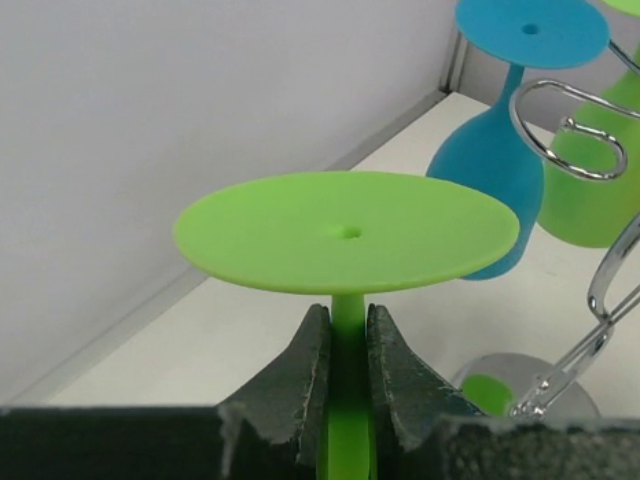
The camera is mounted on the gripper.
**The surface at column 102, row 206 is how far from the camera? No need to be exact. Tell me briefly.**
It's about 46 centimeters away.

**Of the surface at column 328, row 80 and the surface at column 328, row 354, which one is farther from the camera? Tell me briefly.**
It would be the surface at column 328, row 80.

**What's the distance between the surface at column 328, row 80 and the surface at column 482, row 106? No need to be exact. Tell me briefly.**
About 34 centimeters, straight-line.

**Give me the range from the camera to the surface at column 482, row 106. No need to be exact. Tell me briefly.**
About 87 centimeters.

